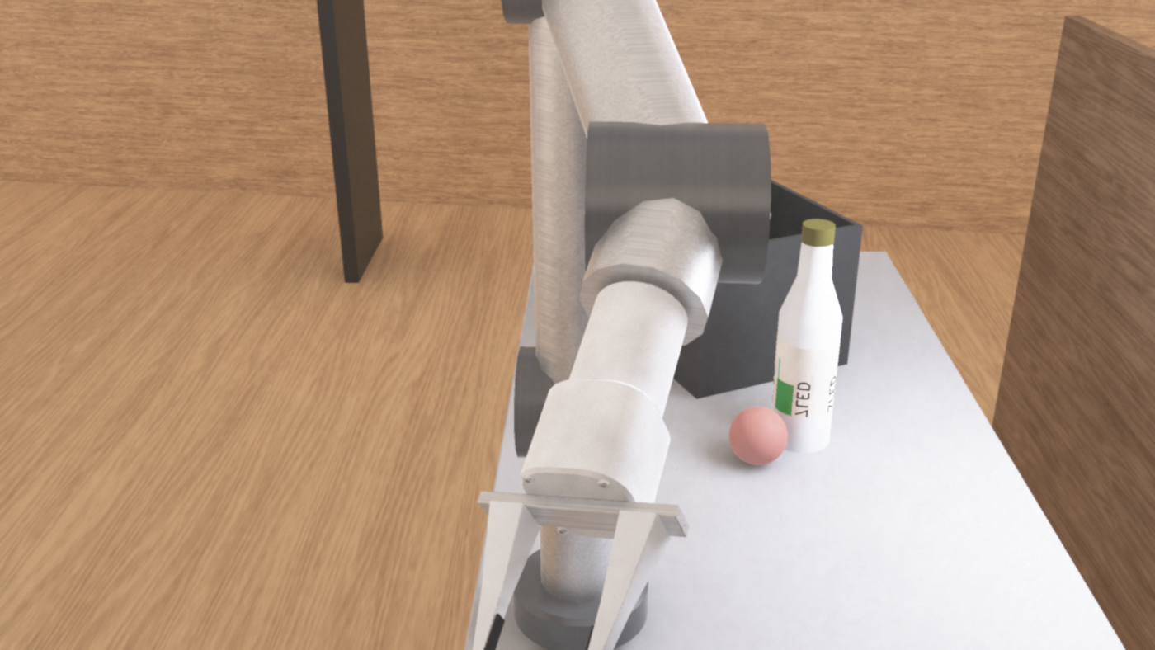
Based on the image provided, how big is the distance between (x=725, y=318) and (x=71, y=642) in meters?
1.56

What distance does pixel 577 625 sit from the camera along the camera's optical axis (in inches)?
32.84

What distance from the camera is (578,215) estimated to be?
718 mm

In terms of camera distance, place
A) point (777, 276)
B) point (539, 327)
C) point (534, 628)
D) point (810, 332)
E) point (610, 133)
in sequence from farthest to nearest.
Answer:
point (777, 276), point (810, 332), point (534, 628), point (539, 327), point (610, 133)

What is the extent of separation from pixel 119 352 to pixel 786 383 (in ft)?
8.56

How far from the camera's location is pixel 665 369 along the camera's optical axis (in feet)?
1.63

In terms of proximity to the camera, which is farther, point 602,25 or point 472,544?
point 472,544

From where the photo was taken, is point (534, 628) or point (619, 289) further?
point (534, 628)

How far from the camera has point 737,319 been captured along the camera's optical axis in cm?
119.5

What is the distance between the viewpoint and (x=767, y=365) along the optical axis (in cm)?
123.8

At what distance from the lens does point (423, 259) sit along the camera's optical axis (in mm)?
3857

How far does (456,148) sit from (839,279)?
3.20m

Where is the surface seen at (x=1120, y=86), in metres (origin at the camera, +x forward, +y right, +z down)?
(1.311, 0.638, -0.281)

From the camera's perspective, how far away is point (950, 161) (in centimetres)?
398.8

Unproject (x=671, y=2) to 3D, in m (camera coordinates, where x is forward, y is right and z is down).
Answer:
(3.920, 0.329, -1.132)

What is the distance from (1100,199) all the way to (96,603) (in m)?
1.93

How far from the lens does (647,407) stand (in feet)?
1.55

